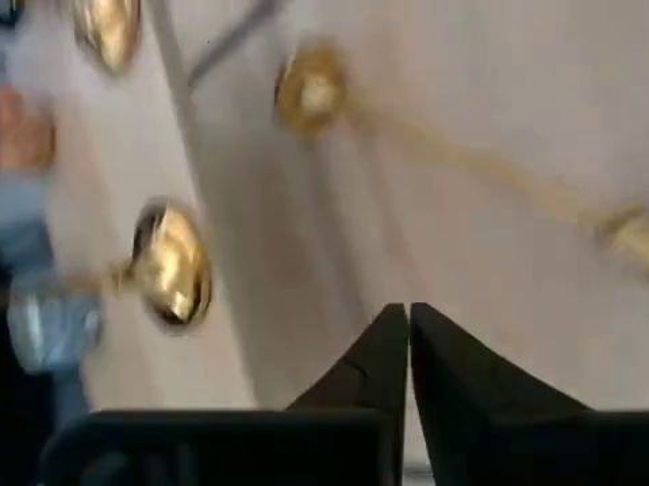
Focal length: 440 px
Operator: Compare the depth of the spot at pixel [192, 330] and the spot at pixel [254, 150]. Which is farther?
Robot: The spot at pixel [254, 150].
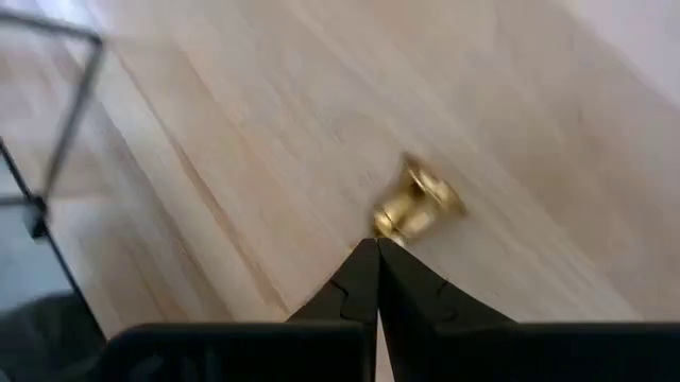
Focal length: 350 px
Operator: Compare the depth of the spot at pixel [317, 265] and the spot at pixel [548, 158]. Which is farther?
Robot: The spot at pixel [317, 265].
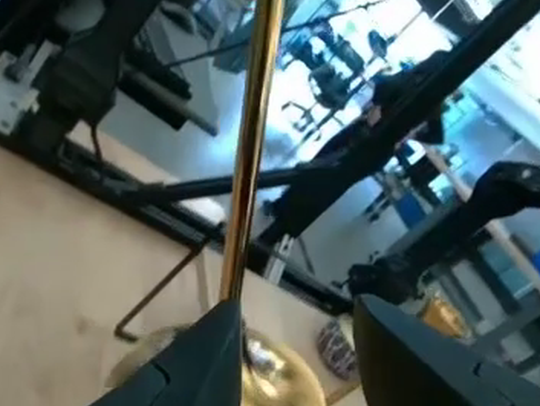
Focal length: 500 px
Operator: Compare the depth of the spot at pixel [522, 75] and the spot at pixel [338, 157]. Which is farther?
Robot: The spot at pixel [522, 75].
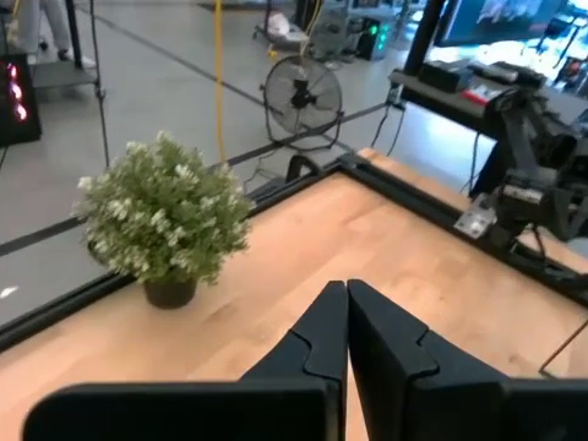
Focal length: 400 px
Operator: Compare the depth of the spot at pixel [175, 332] and the spot at pixel [517, 114]. Which is farther?
Robot: The spot at pixel [517, 114].
